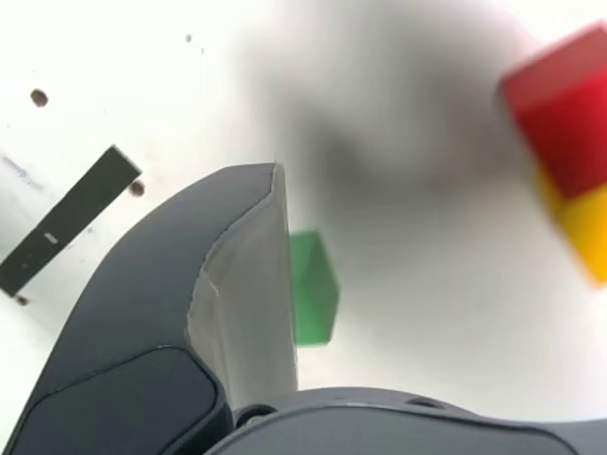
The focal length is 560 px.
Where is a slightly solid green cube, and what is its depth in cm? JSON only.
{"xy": [314, 287], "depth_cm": 25.9}
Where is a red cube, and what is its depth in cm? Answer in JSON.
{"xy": [587, 111], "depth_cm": 17.9}
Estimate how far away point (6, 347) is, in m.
0.39
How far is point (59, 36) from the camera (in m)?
0.25
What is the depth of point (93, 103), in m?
0.27
